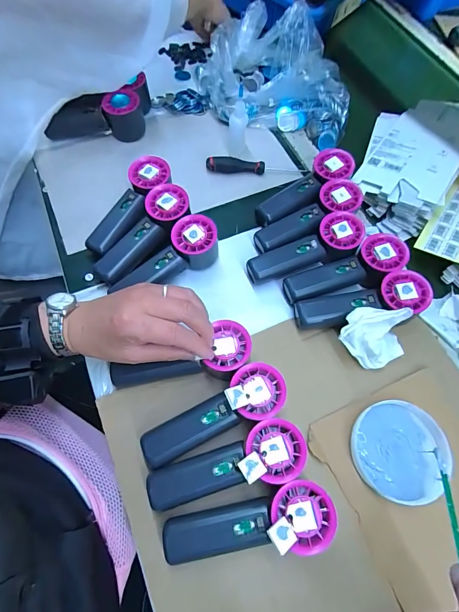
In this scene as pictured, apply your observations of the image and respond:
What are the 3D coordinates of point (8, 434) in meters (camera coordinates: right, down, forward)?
(-0.241, 0.141, 0.362)

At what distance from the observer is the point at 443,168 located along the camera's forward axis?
49.6 cm

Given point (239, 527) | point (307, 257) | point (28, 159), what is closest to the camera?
point (239, 527)

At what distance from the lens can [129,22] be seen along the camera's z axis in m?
0.412

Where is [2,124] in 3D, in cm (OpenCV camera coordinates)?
(-32.0, -25.6, 46.8)

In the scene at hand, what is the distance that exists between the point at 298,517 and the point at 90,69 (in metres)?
0.596

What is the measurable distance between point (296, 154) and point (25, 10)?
39.5 cm

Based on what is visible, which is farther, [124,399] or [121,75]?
[121,75]

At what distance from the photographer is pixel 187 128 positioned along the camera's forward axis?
572 millimetres

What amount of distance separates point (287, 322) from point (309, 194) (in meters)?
0.191

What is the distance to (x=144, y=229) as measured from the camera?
17.19 inches

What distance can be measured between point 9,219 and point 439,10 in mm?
1063

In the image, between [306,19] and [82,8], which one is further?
[306,19]

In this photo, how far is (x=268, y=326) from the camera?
0.431 metres

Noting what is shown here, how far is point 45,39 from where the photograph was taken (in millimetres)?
413

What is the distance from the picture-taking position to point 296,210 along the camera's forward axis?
0.470 meters

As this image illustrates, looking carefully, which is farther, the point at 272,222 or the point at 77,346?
the point at 272,222

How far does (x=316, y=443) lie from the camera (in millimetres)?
362

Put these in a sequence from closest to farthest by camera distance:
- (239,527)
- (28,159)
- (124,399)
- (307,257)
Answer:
(239,527)
(124,399)
(307,257)
(28,159)

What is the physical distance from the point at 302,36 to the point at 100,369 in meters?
0.624

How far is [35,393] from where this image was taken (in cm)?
32.4

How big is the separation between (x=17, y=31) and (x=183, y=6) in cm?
21.5

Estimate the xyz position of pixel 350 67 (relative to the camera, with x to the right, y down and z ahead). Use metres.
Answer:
(0.256, -0.503, 0.706)
